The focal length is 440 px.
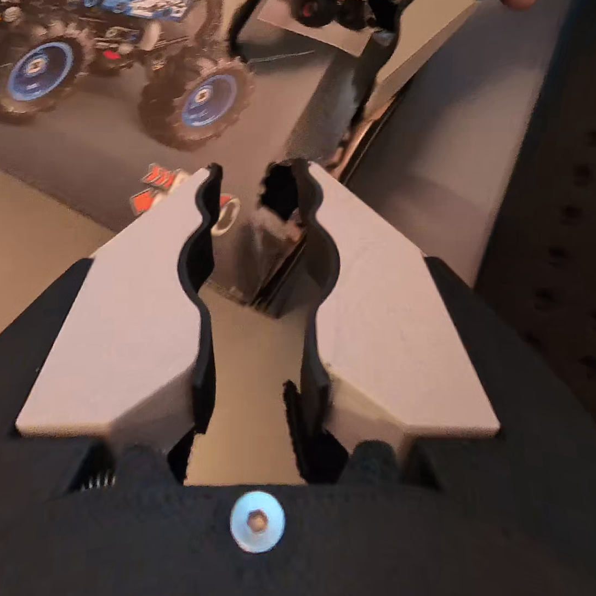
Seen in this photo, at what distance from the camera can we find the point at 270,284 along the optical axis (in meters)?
0.181

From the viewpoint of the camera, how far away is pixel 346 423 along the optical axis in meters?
0.075

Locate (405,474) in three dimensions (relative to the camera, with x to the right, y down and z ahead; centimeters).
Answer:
(1.5, 2.4, 7.2)

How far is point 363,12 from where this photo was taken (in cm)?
18.1

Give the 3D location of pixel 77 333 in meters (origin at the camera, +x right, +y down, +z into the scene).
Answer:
(-0.039, 0.005, 0.076)

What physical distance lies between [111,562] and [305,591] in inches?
0.80

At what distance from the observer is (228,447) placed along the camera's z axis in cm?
24.1

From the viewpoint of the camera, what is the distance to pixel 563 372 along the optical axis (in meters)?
0.215

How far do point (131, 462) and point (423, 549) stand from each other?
36 mm

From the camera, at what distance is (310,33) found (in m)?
0.183

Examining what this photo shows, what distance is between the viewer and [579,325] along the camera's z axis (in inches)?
8.52

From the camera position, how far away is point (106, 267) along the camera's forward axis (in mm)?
89

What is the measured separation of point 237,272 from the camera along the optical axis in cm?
17.7

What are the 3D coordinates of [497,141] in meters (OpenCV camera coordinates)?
(0.111, -0.090, 0.245)
